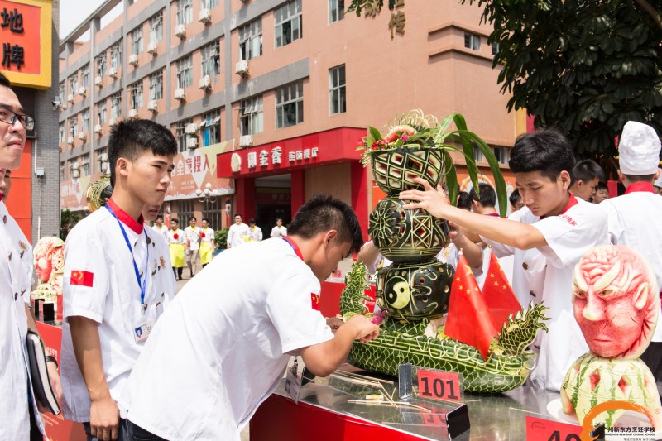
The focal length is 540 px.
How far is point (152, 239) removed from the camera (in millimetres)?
2023

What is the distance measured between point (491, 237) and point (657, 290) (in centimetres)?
50

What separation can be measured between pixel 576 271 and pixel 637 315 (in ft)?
0.55

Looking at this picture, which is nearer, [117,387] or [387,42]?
[117,387]

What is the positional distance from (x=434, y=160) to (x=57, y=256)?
10.6 ft

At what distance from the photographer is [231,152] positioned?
54.2 feet

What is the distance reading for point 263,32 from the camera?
16.4 meters

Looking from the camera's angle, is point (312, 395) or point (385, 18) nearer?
point (312, 395)

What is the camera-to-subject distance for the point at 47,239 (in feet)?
13.6

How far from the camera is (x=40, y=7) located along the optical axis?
32.4 ft

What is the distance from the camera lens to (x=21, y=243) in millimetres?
1734

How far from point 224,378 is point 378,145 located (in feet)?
3.20

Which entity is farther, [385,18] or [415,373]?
[385,18]

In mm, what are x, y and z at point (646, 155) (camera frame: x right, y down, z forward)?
(1392, -285, 2395)

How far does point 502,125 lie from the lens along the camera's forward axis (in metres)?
12.5

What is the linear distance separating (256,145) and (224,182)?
1901 mm

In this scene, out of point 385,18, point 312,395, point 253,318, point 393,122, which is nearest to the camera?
point 253,318

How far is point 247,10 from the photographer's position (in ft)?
55.5

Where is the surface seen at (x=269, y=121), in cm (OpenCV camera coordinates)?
(-186, -299, 1638)

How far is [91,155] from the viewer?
87.4 feet

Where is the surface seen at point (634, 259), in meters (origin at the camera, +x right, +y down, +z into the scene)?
(0.74, 0.10, 1.33)

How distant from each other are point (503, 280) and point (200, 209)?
17982mm

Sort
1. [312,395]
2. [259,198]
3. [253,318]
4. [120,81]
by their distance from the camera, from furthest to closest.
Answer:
1. [120,81]
2. [259,198]
3. [312,395]
4. [253,318]
